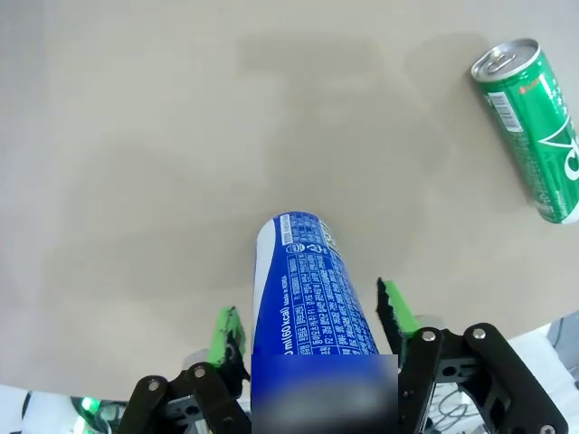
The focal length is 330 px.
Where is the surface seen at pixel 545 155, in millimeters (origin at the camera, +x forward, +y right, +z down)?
(154, 156, -40)

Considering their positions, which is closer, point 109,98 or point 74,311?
point 109,98

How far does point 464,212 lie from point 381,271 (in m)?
0.07

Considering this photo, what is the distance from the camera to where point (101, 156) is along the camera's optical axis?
0.586ft

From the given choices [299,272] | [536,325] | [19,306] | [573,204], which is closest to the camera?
[299,272]

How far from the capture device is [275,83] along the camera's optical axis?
171 mm

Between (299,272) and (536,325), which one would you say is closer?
(299,272)

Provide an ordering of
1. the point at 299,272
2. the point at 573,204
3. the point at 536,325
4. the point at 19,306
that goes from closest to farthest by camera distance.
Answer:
the point at 299,272, the point at 573,204, the point at 19,306, the point at 536,325

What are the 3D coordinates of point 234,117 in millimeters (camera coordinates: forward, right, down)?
(178, -31, -59)

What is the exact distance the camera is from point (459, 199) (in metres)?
0.21

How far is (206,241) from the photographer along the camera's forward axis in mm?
208

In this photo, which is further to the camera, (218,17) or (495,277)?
(495,277)

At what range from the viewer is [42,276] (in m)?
0.21

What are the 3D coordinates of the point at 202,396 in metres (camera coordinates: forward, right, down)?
(0.087, -0.027, 0.053)

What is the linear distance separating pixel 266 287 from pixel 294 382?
0.05m

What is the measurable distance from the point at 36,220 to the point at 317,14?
234 mm

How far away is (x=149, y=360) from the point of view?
0.25 m

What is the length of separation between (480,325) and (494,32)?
7.35 inches

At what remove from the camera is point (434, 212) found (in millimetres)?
211

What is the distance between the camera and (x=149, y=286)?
219 millimetres

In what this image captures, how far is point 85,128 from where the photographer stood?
17.0 cm

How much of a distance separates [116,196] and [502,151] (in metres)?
0.27

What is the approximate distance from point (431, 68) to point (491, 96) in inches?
1.59
